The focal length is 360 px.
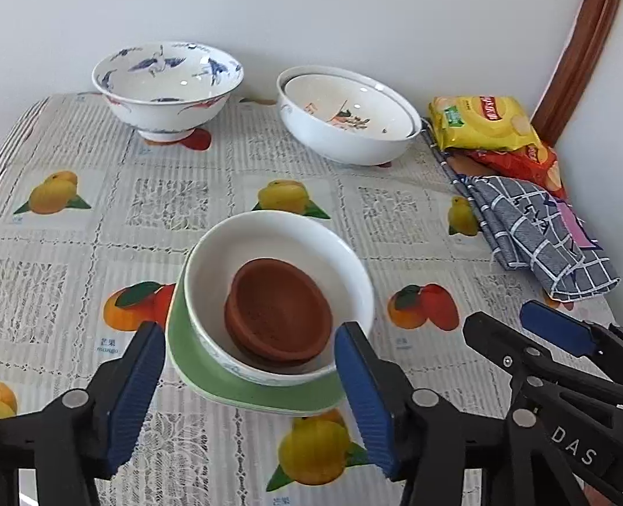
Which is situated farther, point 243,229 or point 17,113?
point 17,113

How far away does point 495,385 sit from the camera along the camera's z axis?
30.6 centimetres

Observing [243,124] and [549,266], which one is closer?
[549,266]

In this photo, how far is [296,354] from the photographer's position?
206 millimetres

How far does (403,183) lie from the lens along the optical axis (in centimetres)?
45.7

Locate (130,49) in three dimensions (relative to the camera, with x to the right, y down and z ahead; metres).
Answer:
(-0.227, -0.268, 0.370)

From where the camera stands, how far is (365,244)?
0.370 metres

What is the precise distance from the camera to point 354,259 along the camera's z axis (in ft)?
0.835

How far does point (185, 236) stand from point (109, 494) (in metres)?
0.230

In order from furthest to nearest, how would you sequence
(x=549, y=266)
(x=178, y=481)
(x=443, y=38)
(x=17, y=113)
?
(x=443, y=38) → (x=17, y=113) → (x=549, y=266) → (x=178, y=481)

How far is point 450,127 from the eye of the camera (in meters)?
0.498

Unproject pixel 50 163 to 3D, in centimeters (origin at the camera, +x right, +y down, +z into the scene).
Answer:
(-29.4, -10.3, 32.2)

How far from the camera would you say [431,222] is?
428mm

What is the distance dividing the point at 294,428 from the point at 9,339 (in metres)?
0.236

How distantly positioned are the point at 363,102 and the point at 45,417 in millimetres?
535

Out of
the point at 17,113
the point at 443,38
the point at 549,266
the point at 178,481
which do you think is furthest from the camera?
the point at 443,38

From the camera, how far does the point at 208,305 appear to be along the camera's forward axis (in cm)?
21.0

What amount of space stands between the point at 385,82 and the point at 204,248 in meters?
0.476

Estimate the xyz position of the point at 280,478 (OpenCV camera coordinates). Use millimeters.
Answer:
(-15, 156, 213)

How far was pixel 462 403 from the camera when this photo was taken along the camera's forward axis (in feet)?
0.941

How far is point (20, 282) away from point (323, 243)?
0.854 ft

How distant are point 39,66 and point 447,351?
2.115 ft

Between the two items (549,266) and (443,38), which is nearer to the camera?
(549,266)
